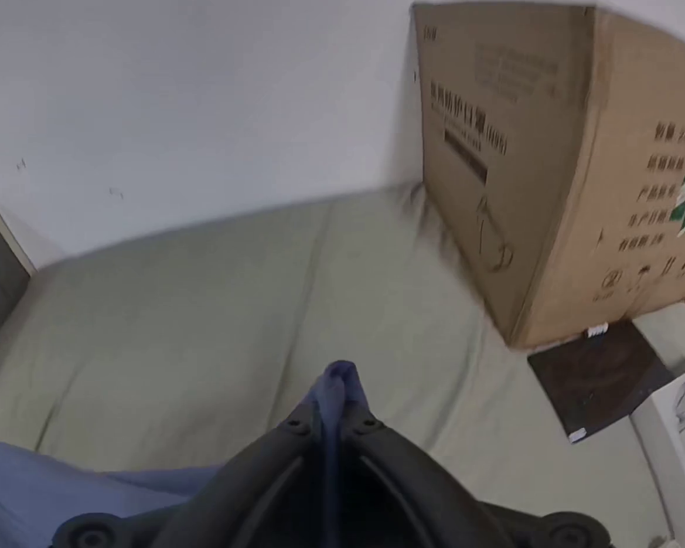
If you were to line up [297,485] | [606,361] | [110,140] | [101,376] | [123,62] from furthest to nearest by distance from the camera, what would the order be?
[110,140]
[123,62]
[101,376]
[606,361]
[297,485]

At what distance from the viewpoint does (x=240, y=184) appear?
88.9 centimetres

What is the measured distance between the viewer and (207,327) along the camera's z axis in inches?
24.48

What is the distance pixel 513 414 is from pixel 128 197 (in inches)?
43.21

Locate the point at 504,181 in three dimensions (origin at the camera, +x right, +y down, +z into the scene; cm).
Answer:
(24.3, -13.6, 44.7)

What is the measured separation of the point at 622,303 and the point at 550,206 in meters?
0.289

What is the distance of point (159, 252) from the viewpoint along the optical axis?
85.2 centimetres

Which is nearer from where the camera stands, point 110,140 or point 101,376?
point 101,376

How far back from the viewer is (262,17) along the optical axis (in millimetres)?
603

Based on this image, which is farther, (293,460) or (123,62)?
(123,62)

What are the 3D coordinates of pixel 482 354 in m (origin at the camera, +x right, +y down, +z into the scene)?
(0.228, 0.131, 0.501)

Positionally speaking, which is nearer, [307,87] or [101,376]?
[101,376]

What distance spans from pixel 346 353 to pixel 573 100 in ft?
1.568

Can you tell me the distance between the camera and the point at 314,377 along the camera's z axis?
1.688 feet

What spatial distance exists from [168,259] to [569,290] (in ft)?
2.953

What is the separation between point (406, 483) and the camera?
2.56 inches

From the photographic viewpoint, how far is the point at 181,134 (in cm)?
76.8

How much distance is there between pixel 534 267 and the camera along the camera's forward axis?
1.334 ft

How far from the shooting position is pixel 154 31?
0.575m

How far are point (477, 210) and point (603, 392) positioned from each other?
1.270 feet

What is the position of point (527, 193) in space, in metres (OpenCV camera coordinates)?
(0.246, -0.105, 0.392)

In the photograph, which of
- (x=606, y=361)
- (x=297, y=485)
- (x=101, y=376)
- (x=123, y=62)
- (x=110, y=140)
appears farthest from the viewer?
(x=110, y=140)
